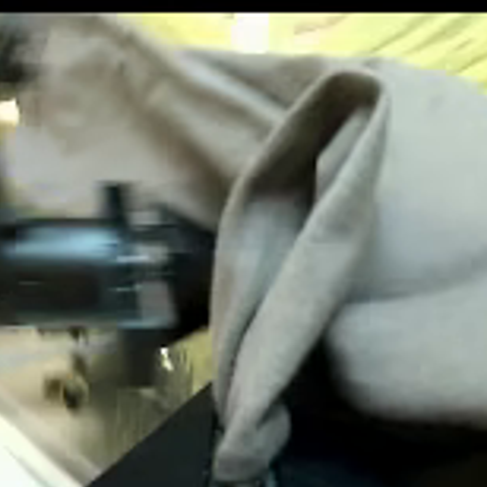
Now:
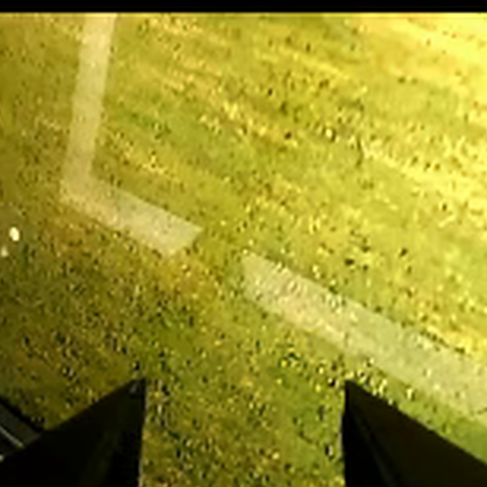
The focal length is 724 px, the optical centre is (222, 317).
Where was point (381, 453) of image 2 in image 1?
on the gripper
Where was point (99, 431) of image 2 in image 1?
on the gripper
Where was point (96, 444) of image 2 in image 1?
on the gripper
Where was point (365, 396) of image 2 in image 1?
on the gripper
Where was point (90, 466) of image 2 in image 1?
on the gripper
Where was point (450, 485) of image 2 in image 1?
on the gripper
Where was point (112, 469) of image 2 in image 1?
on the gripper
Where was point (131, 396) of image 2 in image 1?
on the gripper
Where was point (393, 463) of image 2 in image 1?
on the gripper
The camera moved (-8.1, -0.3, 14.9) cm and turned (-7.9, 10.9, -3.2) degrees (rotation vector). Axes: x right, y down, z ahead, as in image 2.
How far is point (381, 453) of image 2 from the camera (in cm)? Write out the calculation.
In image 1: it moves with the camera, so can't triangulate
Depth by eye ≈ 13.3 cm
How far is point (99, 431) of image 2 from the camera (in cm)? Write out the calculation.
In image 1: it moves with the camera, so can't triangulate
Depth by eye ≈ 13.5 cm
